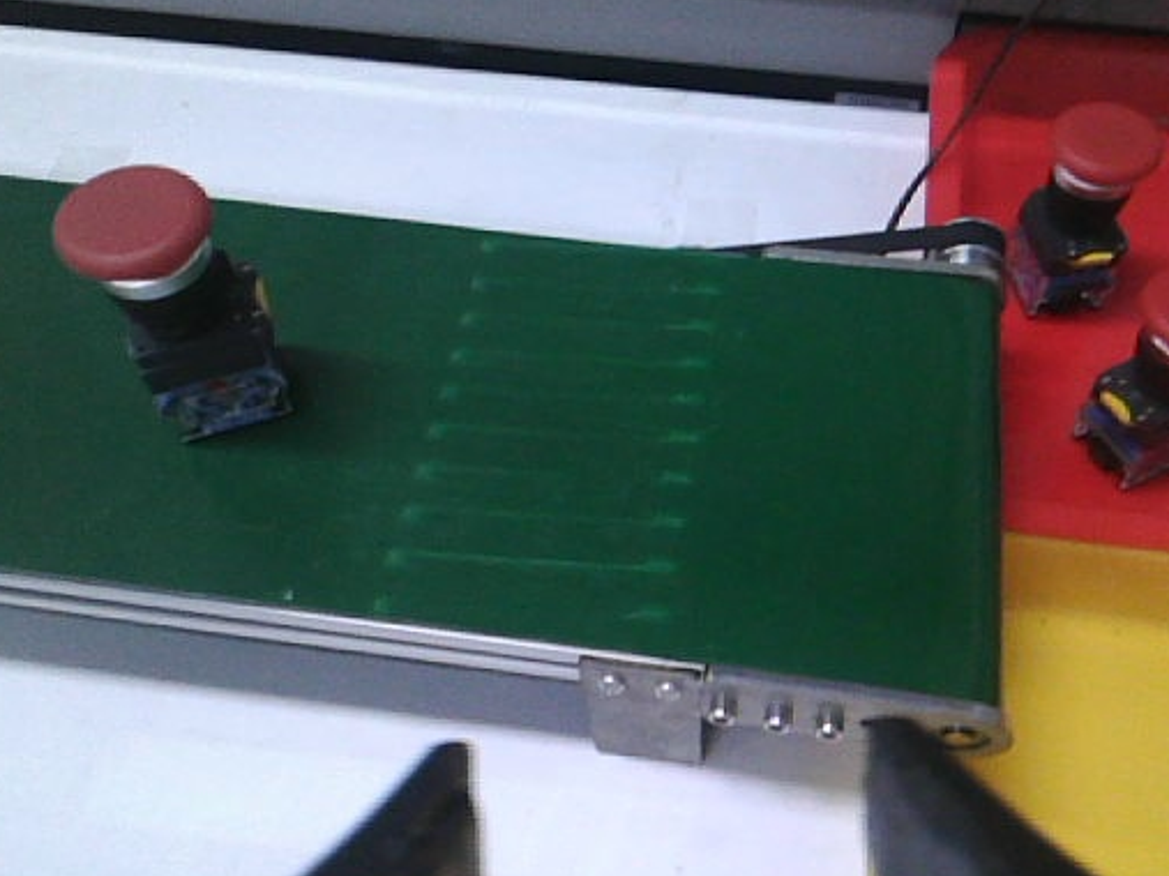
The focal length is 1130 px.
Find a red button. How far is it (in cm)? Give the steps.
Position in the image: (132, 224)
Opposite edges: (54, 223), (210, 223)
Span in the image = 210 - 54 = 156 px
Actual span ≈ 3.8 cm
Depth = focal length · actual span / span in the image = 1130 · 3.8 / 156 = 27.5 cm
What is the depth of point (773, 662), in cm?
29.9
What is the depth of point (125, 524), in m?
0.323
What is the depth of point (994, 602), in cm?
31.0
